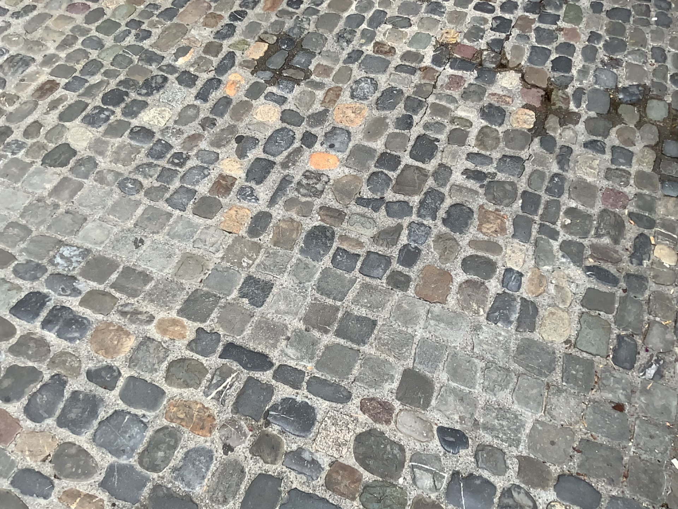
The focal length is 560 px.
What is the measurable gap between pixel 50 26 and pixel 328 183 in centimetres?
145

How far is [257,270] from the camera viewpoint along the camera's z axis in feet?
5.48

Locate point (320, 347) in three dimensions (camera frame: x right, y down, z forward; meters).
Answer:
(-0.03, 0.25, 1.53)

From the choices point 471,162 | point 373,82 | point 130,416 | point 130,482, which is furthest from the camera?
point 373,82

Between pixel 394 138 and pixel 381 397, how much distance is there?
94cm

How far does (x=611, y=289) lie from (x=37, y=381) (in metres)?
1.60

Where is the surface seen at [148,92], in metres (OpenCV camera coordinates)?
(-0.69, -0.61, 2.10)

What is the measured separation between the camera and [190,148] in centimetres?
194

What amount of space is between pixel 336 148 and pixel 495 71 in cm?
75

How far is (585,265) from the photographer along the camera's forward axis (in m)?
1.68

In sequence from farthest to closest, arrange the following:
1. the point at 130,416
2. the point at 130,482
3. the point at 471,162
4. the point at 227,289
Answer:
the point at 471,162 > the point at 227,289 > the point at 130,416 > the point at 130,482

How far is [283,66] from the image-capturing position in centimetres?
219

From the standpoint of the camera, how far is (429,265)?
167 cm

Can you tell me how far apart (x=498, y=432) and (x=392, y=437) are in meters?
0.26

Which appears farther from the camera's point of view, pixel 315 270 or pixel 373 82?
pixel 373 82

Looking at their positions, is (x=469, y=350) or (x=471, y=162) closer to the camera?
(x=469, y=350)

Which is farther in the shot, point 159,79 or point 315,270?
point 159,79

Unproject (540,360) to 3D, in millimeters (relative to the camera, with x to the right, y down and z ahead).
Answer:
(556, 283, 1509)

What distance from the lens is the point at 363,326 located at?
61.6 inches

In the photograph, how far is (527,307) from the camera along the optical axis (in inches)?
63.0

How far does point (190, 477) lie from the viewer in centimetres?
132

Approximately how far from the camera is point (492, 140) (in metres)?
1.97

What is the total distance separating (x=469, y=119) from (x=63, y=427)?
1605 mm
